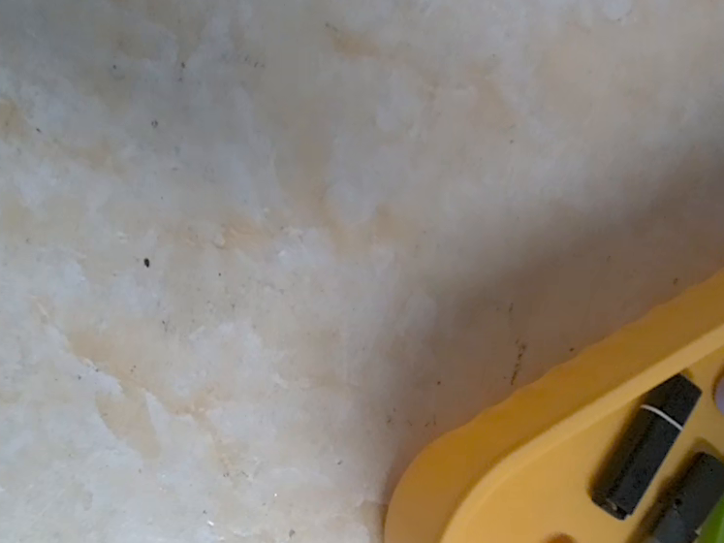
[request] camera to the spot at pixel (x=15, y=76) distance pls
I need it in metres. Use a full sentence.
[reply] The spot at pixel (x=15, y=76) is at a depth of 0.207 m.
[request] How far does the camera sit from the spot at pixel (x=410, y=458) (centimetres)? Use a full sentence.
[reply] From the lens, the spot at pixel (x=410, y=458) is about 24.8 cm away.
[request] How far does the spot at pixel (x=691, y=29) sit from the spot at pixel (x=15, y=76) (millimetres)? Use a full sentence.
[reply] As the crow flies, the spot at pixel (x=15, y=76) to the spot at pixel (x=691, y=29) is 247 mm.
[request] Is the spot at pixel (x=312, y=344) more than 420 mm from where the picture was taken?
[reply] nope
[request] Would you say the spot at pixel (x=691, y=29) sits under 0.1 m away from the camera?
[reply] nope
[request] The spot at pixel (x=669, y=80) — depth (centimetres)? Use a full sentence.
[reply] From the lens, the spot at pixel (x=669, y=80) is about 28.4 cm away.
